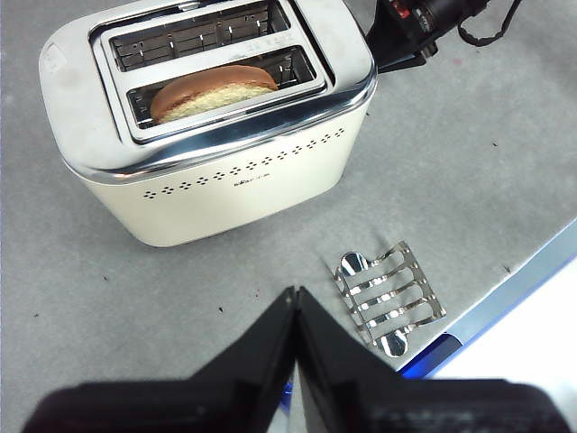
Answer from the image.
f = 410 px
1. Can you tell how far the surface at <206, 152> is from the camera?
28.9 centimeters
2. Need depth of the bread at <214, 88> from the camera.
30.5 centimeters
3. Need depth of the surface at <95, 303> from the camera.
42.1 centimeters
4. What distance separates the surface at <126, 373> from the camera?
40.0 centimeters
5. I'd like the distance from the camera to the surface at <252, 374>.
8.0 centimeters
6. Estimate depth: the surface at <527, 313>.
45.6 centimeters
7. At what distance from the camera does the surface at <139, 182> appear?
28.7 centimeters
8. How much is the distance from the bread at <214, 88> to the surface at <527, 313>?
40.6 centimeters
